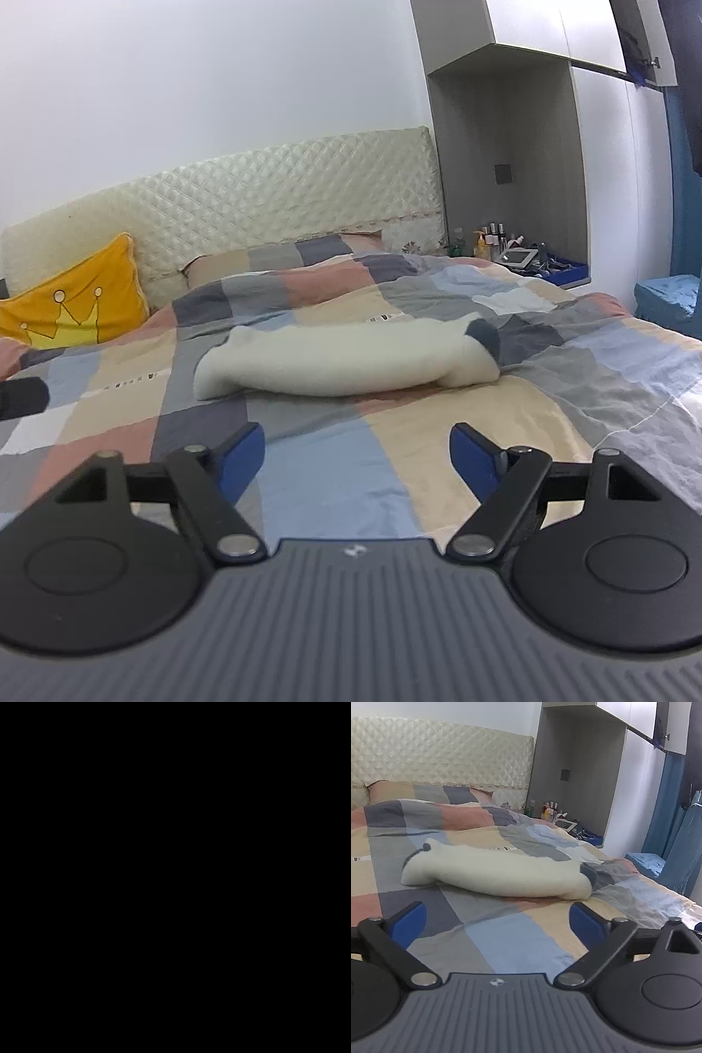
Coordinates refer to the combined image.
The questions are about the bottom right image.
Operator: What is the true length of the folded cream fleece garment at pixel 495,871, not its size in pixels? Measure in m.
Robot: about 0.516 m
